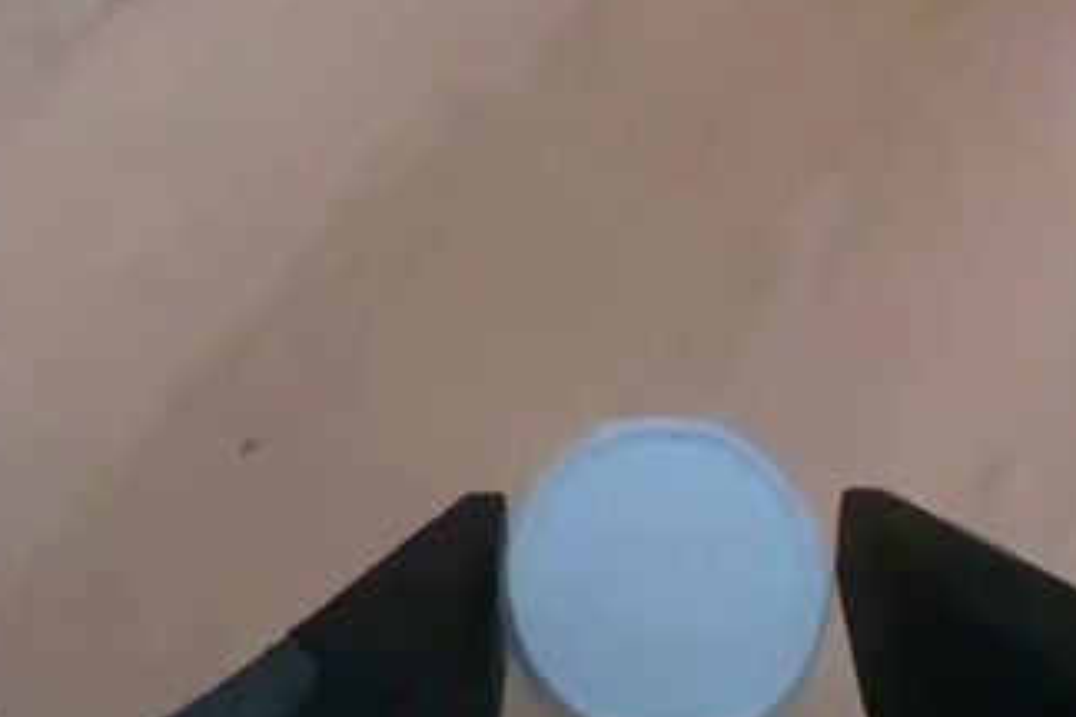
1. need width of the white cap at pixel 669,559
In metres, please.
About 0.026 metres.
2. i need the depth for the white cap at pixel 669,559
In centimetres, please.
Roughly 8.8 centimetres.
